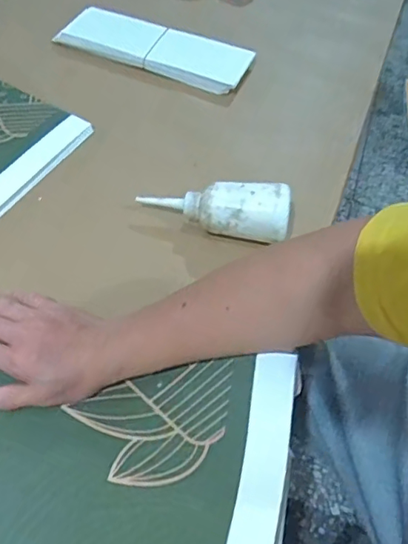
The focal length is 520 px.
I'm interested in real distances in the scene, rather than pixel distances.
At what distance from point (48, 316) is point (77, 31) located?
471mm

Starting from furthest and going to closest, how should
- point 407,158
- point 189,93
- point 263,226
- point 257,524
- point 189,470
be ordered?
point 407,158, point 189,93, point 263,226, point 189,470, point 257,524

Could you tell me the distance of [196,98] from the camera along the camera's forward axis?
70.4 cm

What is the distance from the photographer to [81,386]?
0.441 m

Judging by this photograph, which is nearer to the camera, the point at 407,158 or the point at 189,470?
the point at 189,470

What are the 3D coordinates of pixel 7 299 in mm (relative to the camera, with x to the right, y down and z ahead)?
(-184, 25, 483)

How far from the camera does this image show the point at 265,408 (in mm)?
413

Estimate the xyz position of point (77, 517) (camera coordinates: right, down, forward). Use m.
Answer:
(-0.099, 0.190, 0.419)

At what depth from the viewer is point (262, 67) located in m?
0.727

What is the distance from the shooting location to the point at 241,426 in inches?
16.29

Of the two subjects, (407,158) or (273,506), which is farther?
(407,158)

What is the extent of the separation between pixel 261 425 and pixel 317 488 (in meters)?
0.762

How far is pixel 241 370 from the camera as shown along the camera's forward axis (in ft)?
1.410

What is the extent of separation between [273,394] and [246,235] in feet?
0.620

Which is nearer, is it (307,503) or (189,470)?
(189,470)

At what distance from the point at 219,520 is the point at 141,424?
0.327 ft

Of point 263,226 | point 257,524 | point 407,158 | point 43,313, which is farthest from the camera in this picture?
point 407,158

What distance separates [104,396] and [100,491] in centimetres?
7.7

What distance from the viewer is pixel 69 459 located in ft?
1.454

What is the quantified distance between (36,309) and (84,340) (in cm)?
6.2

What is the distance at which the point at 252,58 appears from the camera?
2.438ft

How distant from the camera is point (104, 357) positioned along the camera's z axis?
1.430ft

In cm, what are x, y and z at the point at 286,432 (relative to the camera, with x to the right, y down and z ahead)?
(6.1, 11.7, 39.7)
